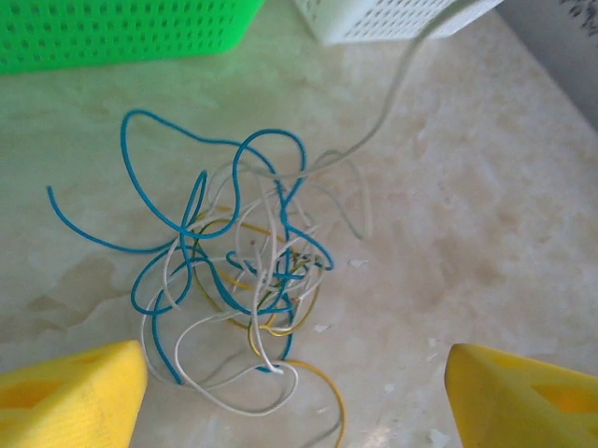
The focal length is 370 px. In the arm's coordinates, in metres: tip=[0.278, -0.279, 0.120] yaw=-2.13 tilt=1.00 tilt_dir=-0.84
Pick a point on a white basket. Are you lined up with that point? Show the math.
White basket: pixel (337, 21)
Going straight down, the gripper lands at: (208, 387)
Offset right in the picture: about 0.061 m
Offset up in the picture: about 0.266 m
Picture right, in the arm's axes = (cos(yaw), sin(yaw)) = (cos(-2.13), sin(-2.13)) = (-0.531, -0.848)
Picture up, in the arm's axes = (-sin(yaw), cos(yaw)) = (0.848, -0.531)
Move = offset right * picture right + offset up * picture up = 0.061 * (-0.531, -0.848) + 0.266 * (0.848, -0.531) = (0.193, -0.193) m
New position = tip + move = (0.278, -0.279) + (0.193, -0.193) = (0.471, -0.472) m
Length of the move = sqrt(0.193^2 + (-0.193)^2) = 0.273 m
Lined up (within 0.02 m)? 0.273 >= 0.02, so no
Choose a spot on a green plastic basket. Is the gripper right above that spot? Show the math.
Green plastic basket: pixel (44, 33)
Going straight down, the gripper lands at: (208, 387)
Offset right in the picture: about -0.109 m
Offset up in the picture: about 0.153 m
Picture right, in the arm's axes = (cos(yaw), sin(yaw)) = (cos(-2.13), sin(-2.13)) = (-0.531, -0.848)
Picture up, in the arm's axes = (-sin(yaw), cos(yaw)) = (0.848, -0.531)
Move = offset right * picture right + offset up * picture up = -0.109 * (-0.531, -0.848) + 0.153 * (0.848, -0.531) = (0.188, 0.011) m
New position = tip + move = (0.278, -0.279) + (0.188, 0.011) = (0.466, -0.268) m
Length of the move = sqrt(0.188^2 + 0.011^2) = 0.188 m
Lined up (within 0.02 m)? 0.188 >= 0.02, so no
